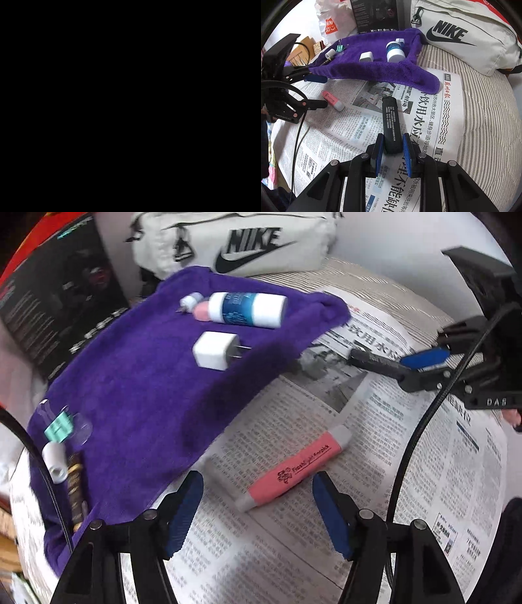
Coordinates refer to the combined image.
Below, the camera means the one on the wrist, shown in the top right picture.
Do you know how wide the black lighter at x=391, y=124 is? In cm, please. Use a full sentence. A grasp on the black lighter at x=391, y=124 requires a jaw opening of about 2 cm.
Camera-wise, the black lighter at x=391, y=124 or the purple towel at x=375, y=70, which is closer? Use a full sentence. Of the black lighter at x=391, y=124 and the purple towel at x=375, y=70, the lower depth value goes to the black lighter.
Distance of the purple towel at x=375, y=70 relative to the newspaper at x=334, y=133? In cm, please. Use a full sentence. Measured in 3D, the distance from the newspaper at x=334, y=133 to the purple towel at x=375, y=70 is 12 cm.
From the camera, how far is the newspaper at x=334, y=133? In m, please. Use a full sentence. Looking through the camera, the newspaper at x=334, y=133 is about 0.13 m away.
